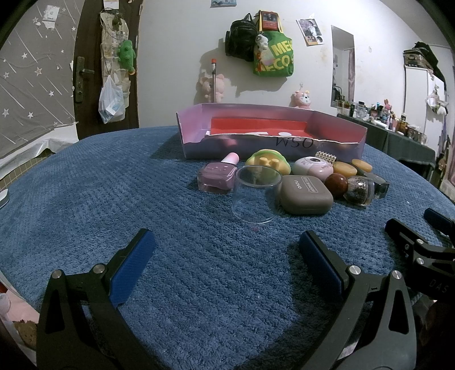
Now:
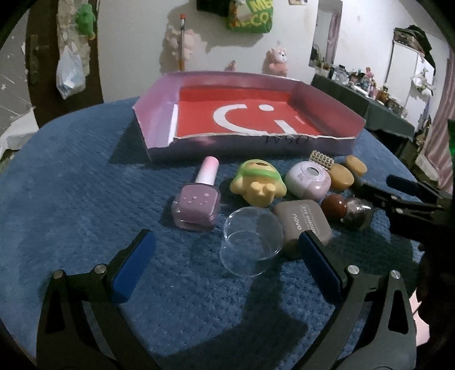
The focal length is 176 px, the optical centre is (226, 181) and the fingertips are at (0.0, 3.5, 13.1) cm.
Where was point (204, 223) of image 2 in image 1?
[221, 187]
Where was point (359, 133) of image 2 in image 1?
[362, 140]
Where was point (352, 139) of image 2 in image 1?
[356, 144]
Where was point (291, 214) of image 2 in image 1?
[293, 180]
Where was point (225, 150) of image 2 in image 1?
[245, 152]
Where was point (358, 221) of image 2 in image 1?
[361, 196]
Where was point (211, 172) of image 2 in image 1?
[232, 159]
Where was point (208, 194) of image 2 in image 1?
[227, 166]
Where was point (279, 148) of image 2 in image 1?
[290, 153]
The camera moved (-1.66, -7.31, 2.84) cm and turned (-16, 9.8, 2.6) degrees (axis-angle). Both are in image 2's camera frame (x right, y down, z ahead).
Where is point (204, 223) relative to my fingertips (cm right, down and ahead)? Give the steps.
In image 1: (221, 187)
Lens distortion: small
With the camera's turn undone = (221, 187) rotated by (16, -9.8, -2.6) degrees = (189, 137)
Parallax in y = 137 - 223 = -86 px
Pixels from centre = 137 - 181 = -44 px
Depth = (focal length * move down - pixels from centre * move ahead) / parallax = (176 * (-7.31) - (-44) * 2.84) / (-86) = (-1286.56 - (-124.96)) / (-86) = -1161.6 / (-86) = 13.5 cm
Right of the camera = (x - centre x) * depth / focal length = (204 - 226) * 13.5 / 176 = -1.7 cm
Down from the camera = (y - centre y) * depth / focal length = (223 - 181) * 13.5 / 176 = 3.2 cm
From the fingertips = (right, down, depth) - fingertips = (-1.7, 3.2, 13.5) - (0.0, 3.5, 13.1) = (-1.7, -0.3, 0.4) cm
Would the fingertips close on that exact spot? yes
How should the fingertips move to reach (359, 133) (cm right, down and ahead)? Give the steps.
In image 1: (362, 140)
Lens distortion: significant, but it mostly cancels in the depth
With the camera's turn undone = (362, 140) rotated by (16, -9.8, -2.6) degrees = (328, 85)
Parallax in y = 85 - 133 = -48 px
Pixels from centre = 85 - 181 = -96 px
Depth = (focal length * move down - pixels from centre * move ahead) / parallax = (176 * (-7.31) - (-96) * 2.84) / (-48) = (-1286.56 - (-272.64)) / (-48) = -1013.92 / (-48) = 21.1 cm
Right of the camera: about 21.0 cm
Down from the camera: about -7.6 cm
From the fingertips = (right, down, depth) - fingertips = (21.0, -7.6, 21.1) - (0.0, 3.5, 13.1) = (21.0, -11.1, 8.0) cm
Would the fingertips close on that exact spot? no
